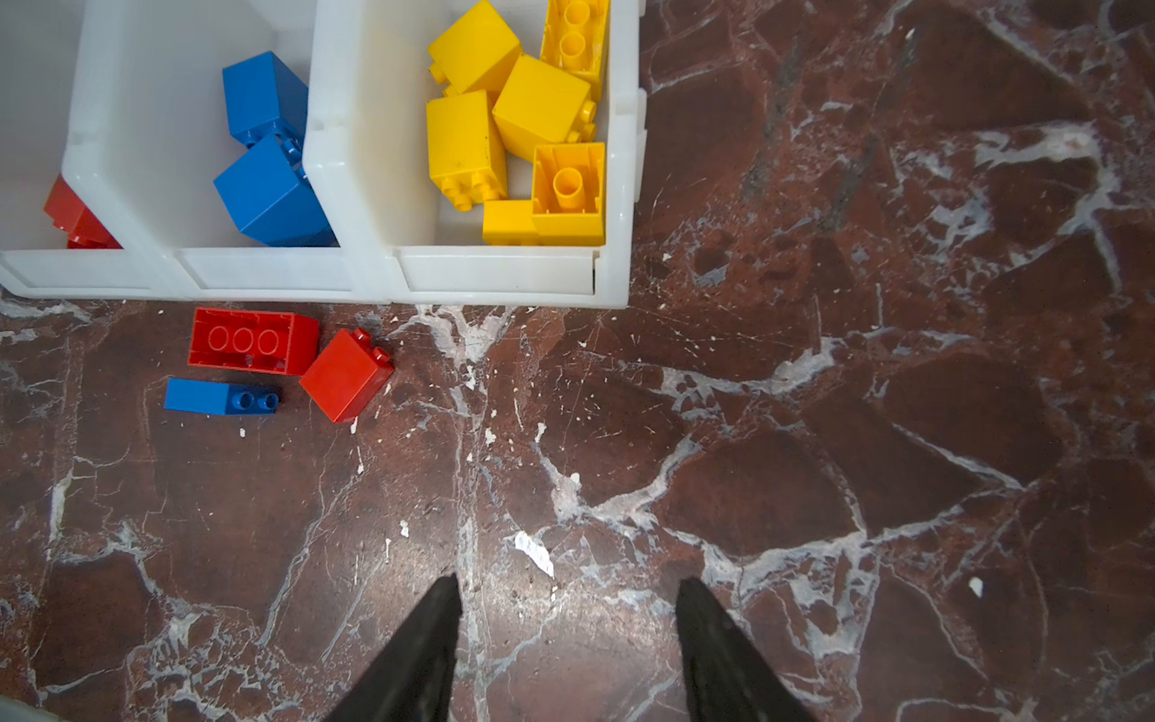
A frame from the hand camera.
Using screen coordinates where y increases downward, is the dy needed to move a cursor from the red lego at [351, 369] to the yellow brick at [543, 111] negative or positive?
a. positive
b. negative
b

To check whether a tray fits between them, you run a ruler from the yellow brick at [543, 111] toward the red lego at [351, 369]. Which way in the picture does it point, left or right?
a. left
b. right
a

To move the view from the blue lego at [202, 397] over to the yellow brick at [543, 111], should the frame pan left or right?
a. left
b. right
b

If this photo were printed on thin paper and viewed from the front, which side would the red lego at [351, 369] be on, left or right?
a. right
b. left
b

